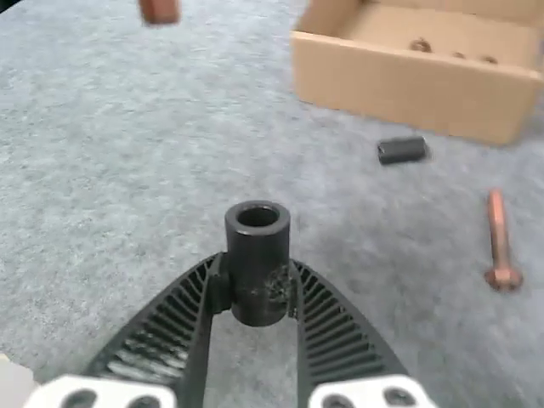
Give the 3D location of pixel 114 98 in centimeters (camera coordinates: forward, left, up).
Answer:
(40.5, 17.4, 11.2)

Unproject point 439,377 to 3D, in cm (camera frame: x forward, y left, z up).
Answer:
(21.9, -9.0, -9.9)

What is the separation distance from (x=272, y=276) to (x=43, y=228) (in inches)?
10.79

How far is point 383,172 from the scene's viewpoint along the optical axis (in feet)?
1.007

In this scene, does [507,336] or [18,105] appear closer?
[507,336]

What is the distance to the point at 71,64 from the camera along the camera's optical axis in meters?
0.455

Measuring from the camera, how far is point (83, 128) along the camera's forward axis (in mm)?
382

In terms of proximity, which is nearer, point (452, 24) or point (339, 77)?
point (339, 77)

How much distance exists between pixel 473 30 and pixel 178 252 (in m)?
0.366

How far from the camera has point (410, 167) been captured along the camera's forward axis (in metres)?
0.307

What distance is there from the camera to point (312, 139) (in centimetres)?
33.7

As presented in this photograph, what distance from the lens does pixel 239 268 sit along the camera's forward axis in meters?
0.115

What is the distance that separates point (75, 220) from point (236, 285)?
0.820 feet

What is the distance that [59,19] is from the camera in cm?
52.7

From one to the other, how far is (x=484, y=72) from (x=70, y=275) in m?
0.330

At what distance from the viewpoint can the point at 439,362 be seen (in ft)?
0.733

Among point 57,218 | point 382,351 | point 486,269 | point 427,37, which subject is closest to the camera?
point 382,351

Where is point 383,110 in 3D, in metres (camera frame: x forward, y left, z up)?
(0.328, -0.089, 0.080)

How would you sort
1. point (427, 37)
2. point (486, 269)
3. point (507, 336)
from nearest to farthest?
1. point (507, 336)
2. point (486, 269)
3. point (427, 37)

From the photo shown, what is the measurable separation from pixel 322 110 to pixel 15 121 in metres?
0.321

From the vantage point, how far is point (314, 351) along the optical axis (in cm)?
9.0

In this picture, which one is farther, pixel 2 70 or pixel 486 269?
pixel 2 70
